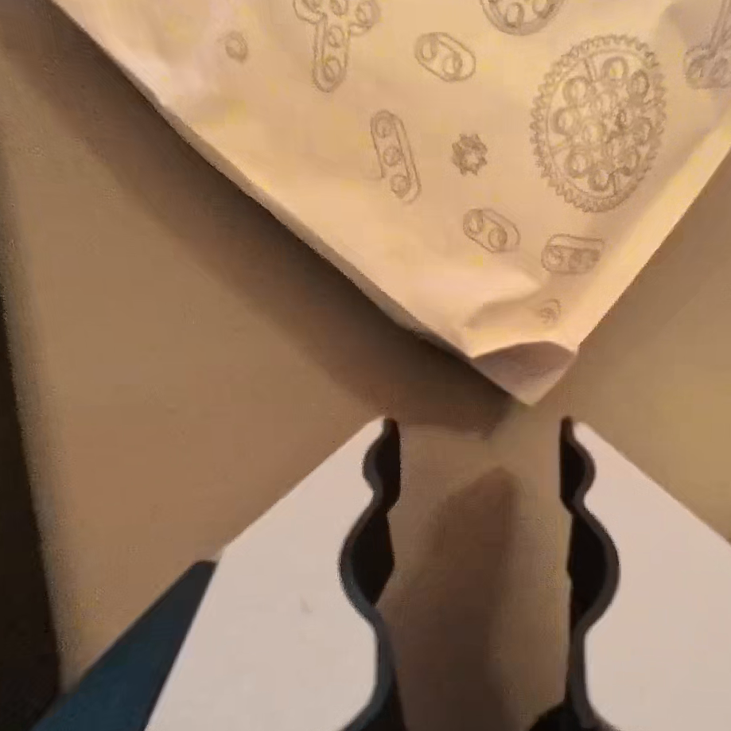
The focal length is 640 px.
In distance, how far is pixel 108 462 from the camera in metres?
0.175

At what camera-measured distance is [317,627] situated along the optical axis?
0.080m

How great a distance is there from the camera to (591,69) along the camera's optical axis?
138mm

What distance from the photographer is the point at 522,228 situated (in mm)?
148

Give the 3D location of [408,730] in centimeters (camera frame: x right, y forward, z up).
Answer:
(1.0, 14.3, -8.9)

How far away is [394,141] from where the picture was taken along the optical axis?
0.153m

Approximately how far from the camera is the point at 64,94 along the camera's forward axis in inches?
8.56

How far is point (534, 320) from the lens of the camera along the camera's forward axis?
0.490ft

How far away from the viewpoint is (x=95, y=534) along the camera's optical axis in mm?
169

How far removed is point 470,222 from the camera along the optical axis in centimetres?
15.0
